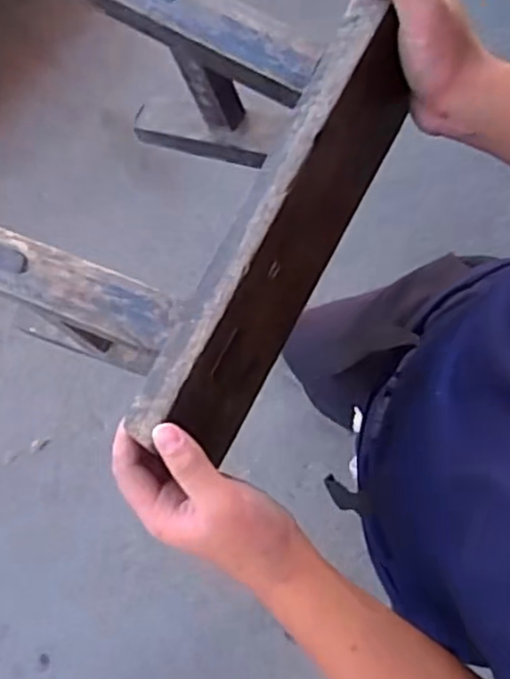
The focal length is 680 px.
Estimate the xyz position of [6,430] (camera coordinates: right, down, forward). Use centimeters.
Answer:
(-59.0, 21.8, 159.4)

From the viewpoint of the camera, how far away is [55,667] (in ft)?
4.600

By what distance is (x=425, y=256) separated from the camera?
1.672m

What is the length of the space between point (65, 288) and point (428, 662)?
334 millimetres

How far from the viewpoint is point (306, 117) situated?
456 millimetres

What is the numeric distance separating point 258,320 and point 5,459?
4.153 ft

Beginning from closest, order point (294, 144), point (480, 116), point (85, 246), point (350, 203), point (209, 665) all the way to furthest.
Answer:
point (294, 144)
point (480, 116)
point (350, 203)
point (209, 665)
point (85, 246)

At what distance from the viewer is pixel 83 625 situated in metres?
1.431

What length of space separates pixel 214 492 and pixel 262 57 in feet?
0.967

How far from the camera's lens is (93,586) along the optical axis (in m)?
1.454

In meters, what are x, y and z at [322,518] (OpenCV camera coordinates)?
(0.154, 0.409, 1.505)

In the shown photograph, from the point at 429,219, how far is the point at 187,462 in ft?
4.534

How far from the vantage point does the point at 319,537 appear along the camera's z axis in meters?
1.476

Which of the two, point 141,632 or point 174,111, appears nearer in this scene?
point 174,111

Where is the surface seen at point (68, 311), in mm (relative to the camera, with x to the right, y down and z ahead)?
(-121, -17, 445)

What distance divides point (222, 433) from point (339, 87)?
251mm

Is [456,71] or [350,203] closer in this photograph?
[456,71]

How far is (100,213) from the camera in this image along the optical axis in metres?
1.768

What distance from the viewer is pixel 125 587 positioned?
144.3cm

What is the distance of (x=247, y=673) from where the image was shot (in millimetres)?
1387

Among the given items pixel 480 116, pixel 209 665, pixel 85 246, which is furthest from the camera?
pixel 85 246

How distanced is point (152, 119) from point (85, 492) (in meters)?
1.033

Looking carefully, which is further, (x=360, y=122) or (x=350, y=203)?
(x=350, y=203)
